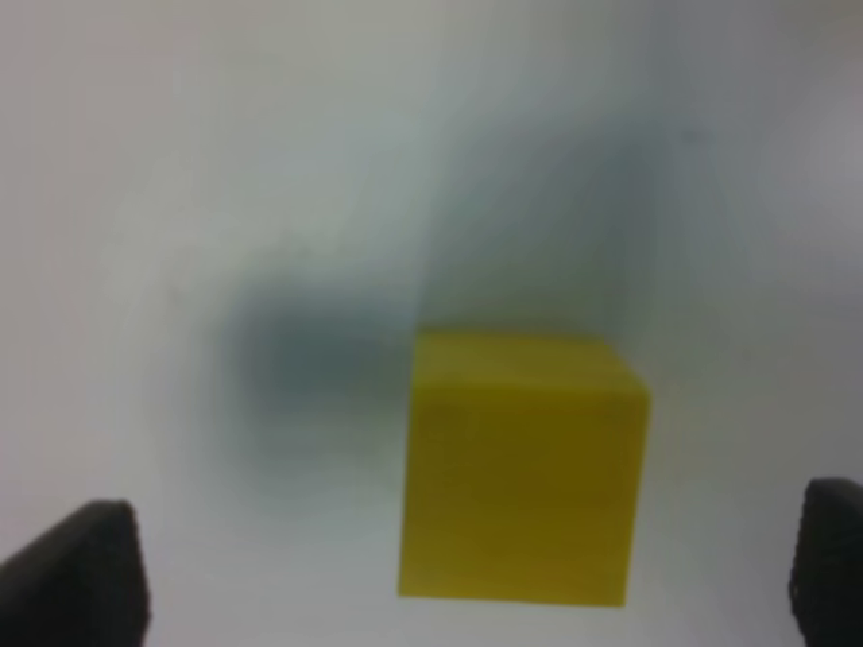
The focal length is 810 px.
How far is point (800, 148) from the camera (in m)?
0.141
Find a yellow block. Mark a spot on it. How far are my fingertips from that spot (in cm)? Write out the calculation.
Where the fingertips would meet: pixel (460, 537), depth ≈ 12.0 cm
Yellow block: pixel (529, 425), depth ≈ 12.6 cm
Forward = object depth - fingertip depth = 12.6 - 12.0 = 0.6 cm
Right of the fingertips ≈ 1.1 cm
Down from the fingertips ≈ -1.6 cm
Total distance = √(forward² + right² + down²) = √(0.6² + 1.1² + (-1.6)²) = 2.0 cm
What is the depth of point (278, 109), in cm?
14.0
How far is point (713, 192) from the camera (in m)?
0.143
